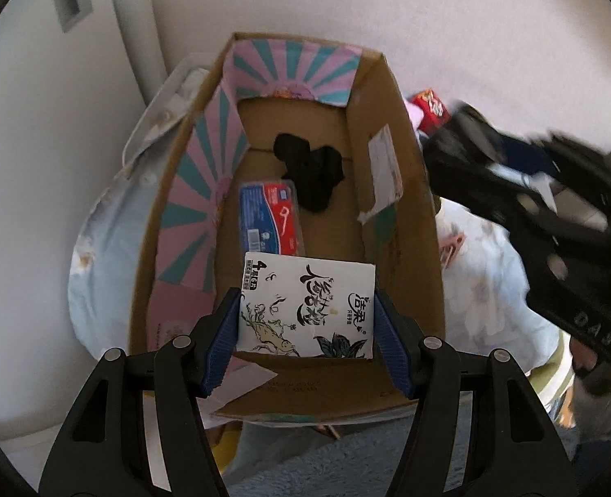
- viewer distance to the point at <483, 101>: 0.271 m.
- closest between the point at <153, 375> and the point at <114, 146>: The point at <153, 375>.
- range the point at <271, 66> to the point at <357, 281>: 0.250 m.
